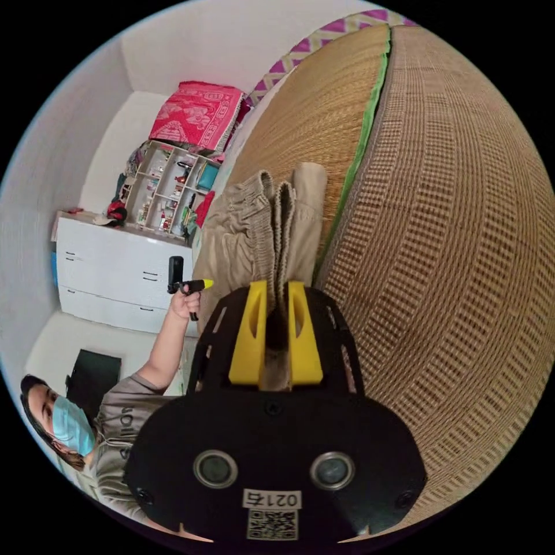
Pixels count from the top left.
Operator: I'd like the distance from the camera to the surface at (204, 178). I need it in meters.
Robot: Looks like 2.31 m.
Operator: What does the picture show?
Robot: A fisheye view of a black gripper with its jaws at some folded khaki pants on a woven mat, with a masked person and a white cabinet off to the left.
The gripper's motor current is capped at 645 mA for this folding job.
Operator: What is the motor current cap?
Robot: 645 mA
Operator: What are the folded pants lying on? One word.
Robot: Mat
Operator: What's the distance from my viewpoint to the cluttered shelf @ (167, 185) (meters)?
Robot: About 2.15 m from the camera.
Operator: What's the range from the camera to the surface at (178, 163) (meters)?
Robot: 1.99 m, roughly.
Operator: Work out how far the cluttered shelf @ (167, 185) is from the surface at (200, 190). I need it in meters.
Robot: Just about 0.61 m.
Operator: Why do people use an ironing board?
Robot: To press clothes flat
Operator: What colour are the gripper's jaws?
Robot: Bright yellow
